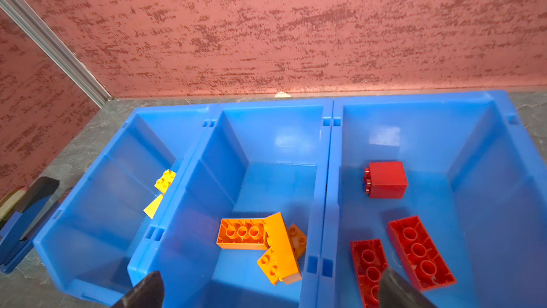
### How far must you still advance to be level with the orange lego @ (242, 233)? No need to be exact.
15 cm

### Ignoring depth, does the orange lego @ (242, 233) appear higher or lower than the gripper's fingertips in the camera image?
higher

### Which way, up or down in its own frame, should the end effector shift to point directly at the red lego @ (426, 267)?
down

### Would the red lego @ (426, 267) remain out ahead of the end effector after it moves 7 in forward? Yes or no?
no

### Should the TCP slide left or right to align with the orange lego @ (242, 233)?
left

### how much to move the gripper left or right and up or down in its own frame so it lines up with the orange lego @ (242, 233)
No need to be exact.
left 3 cm / down 12 cm

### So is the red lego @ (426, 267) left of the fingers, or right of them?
right

